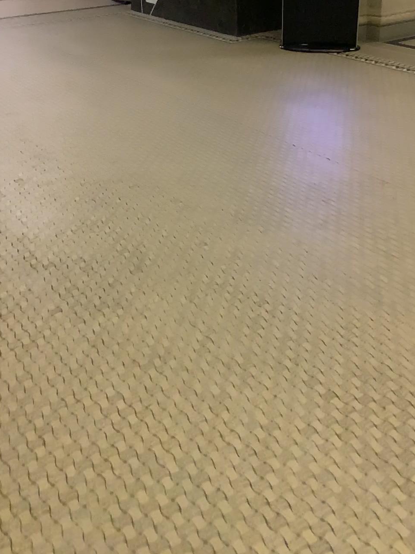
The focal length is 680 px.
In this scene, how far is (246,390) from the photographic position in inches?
87.9

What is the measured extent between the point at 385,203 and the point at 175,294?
51.8 inches

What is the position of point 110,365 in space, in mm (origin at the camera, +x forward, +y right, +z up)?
(2373, -328, -299)

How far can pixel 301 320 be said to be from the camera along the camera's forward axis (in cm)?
258

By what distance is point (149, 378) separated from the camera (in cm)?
231

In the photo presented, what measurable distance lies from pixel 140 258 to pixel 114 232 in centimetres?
30

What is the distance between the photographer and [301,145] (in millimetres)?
4200

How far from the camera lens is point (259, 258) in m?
2.99

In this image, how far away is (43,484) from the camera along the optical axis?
1919 millimetres

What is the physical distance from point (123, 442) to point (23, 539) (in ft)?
1.27

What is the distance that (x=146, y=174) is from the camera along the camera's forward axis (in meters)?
3.85

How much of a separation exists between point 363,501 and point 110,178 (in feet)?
8.15

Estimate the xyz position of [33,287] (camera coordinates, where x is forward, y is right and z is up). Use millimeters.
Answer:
(2831, -713, -43)

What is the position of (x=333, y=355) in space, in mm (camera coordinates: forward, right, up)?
(2381, 435, -268)

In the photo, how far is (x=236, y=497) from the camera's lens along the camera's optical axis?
1.86 metres

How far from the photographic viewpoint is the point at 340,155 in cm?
405
